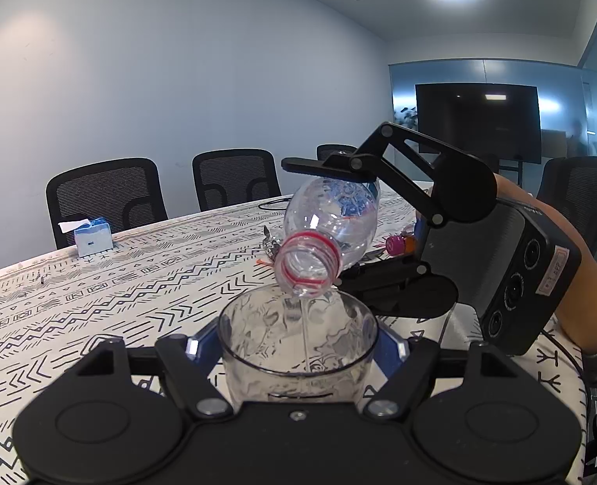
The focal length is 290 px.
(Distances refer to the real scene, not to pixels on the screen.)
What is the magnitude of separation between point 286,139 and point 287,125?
11.6 cm

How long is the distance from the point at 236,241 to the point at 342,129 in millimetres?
2405

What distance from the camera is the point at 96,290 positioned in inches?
14.91

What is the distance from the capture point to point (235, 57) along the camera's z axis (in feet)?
5.760

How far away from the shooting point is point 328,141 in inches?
100.70

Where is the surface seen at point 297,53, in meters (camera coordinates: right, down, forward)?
(-0.005, -1.627, 2.144)

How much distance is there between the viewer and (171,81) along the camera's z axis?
1483 millimetres

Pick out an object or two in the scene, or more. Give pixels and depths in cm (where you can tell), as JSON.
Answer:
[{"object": "clear cup", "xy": [263, 335]}, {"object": "dark screen", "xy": [478, 120], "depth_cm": 260.3}, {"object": "patterned tablecloth", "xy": [98, 304], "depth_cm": 33.2}, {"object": "clear plastic bottle", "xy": [333, 214]}, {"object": "blue-and-white tissue box", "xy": [92, 239], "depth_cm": 57.5}]

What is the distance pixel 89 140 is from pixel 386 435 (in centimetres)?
173.7

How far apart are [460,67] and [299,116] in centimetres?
225.4

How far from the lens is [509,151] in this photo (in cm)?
242.9

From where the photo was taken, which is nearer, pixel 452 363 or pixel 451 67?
pixel 452 363

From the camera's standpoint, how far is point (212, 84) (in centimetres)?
168.2

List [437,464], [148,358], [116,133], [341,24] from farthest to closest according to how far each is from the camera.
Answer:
1. [341,24]
2. [116,133]
3. [148,358]
4. [437,464]

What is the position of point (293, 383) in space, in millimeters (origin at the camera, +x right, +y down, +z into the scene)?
(-2, 48, 92)

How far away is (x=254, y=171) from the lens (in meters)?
1.420

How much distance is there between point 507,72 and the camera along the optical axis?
2.282m

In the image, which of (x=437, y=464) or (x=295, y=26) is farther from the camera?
(x=295, y=26)
